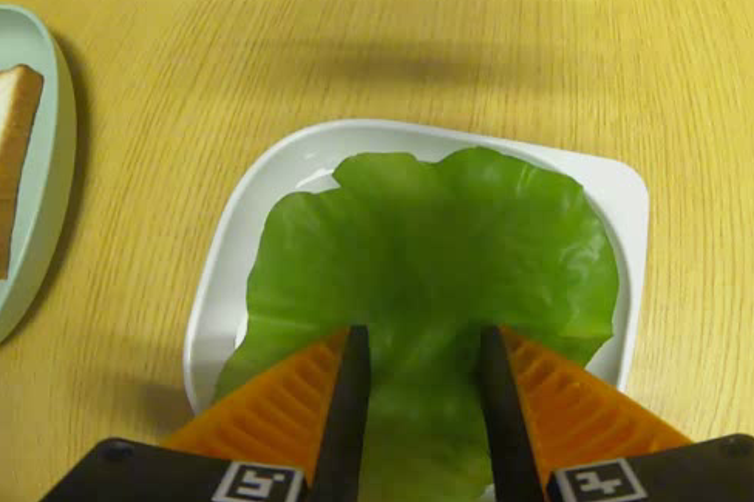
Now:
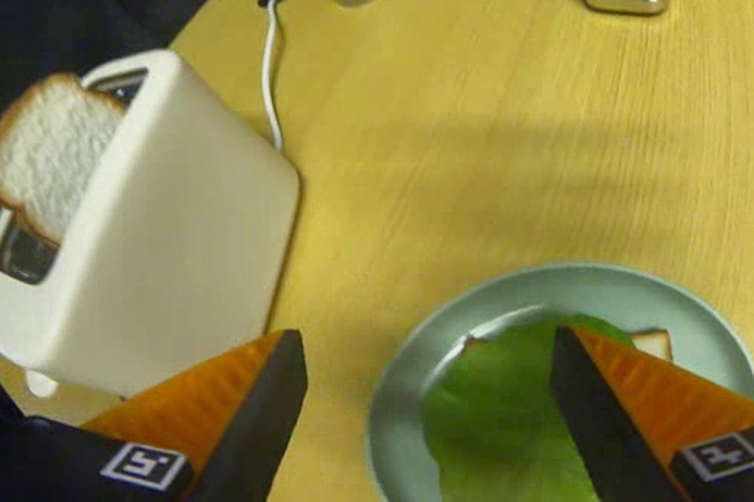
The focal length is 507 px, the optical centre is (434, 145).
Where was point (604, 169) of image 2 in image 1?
out of view
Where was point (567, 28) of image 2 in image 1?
out of view
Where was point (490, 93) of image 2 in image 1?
out of view
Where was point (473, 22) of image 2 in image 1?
out of view
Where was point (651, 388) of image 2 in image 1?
on the gripper
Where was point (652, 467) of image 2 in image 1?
on the gripper
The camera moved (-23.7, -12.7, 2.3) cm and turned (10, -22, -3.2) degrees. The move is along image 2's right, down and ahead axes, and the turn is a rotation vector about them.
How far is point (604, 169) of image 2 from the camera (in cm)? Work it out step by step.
Match in image 1: out of view, so can't triangulate
Depth by eye ~ 33.4 cm
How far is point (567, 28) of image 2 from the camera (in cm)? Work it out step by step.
Match in image 1: out of view, so can't triangulate
Depth by eye ~ 43.3 cm
